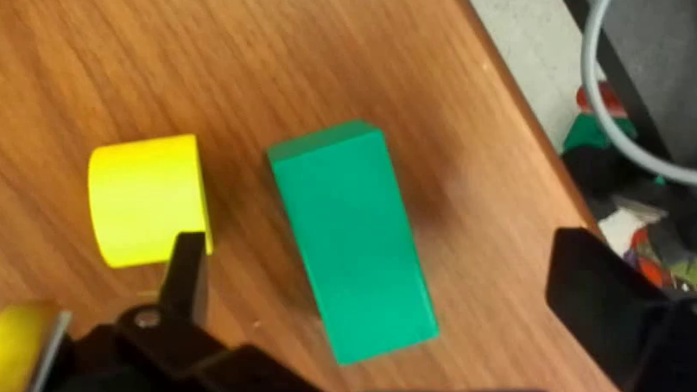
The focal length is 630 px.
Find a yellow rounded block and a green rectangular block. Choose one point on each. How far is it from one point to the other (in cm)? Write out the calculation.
Yellow rounded block: at (146, 202), depth ≈ 18.0 cm
Green rectangular block: at (356, 249), depth ≈ 17.6 cm
Difference across the image ≈ 6.1 cm
Depth difference = 18.0 − 17.6 = 0.4 cm
Straight-line distance = √(difference across the image² + depth difference²) = √(6.1² + 0.4²) = 6.1 cm
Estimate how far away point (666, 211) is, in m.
0.241
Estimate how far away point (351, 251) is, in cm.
17.6
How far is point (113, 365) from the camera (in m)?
0.110
